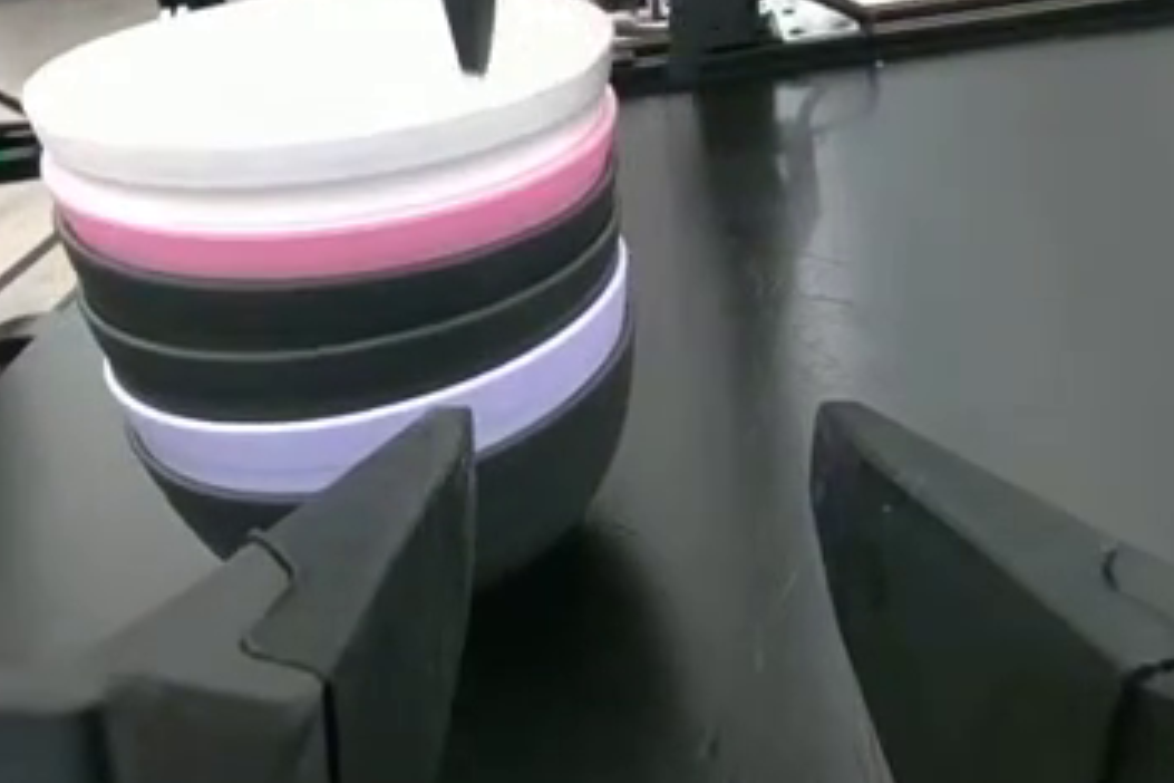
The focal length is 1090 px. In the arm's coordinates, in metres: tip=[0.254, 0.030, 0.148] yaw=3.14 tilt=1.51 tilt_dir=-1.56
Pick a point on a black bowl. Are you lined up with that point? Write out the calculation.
Black bowl: pixel (550, 476)
Going straight down, the gripper lands: below the image
Offset right in the image ≈ -0.025 m
Offset up in the image ≈ 0.138 m
Image right, in the arm's axes = (cos(yaw), sin(yaw)) = (cos(3.14), sin(3.14)) = (-1.000, 0.002)
Image up, in the arm's axes = (-sin(yaw), cos(yaw)) = (-0.002, -1.000)
Move = offset right × image right + offset up × image up = -0.025 × (-1.000, 0.002) + 0.138 × (-0.002, -1.000) = (0.025, -0.138) m
Goal = tip + move = (0.254, 0.030) + (0.025, -0.138) = (0.279, -0.108) m
Distance to move = √(0.025² + (-0.138)²) = 0.140 m
Lined up (within 0.02 m)? 0.140 ≥ 0.02, so no
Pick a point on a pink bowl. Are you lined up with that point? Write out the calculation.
Pink bowl: pixel (339, 242)
Going straight down, the gripper lands: below the image
Offset right in the image ≈ -0.056 m
Offset up in the image ≈ 0.119 m
Image right, in the arm's axes = (cos(yaw), sin(yaw)) = (cos(3.14), sin(3.14)) = (-1.000, 0.002)
Image up, in the arm's axes = (-sin(yaw), cos(yaw)) = (-0.002, -1.000)
Move = offset right × image right + offset up × image up = -0.056 × (-1.000, 0.002) + 0.119 × (-0.002, -1.000) = (0.056, -0.119) m
Goal = tip + move = (0.254, 0.030) + (0.056, -0.119) = (0.310, -0.089) m
Distance to move = √(0.056² + (-0.119)²) = 0.132 m
Lined up (within 0.02 m)? 0.132 ≥ 0.02, so no
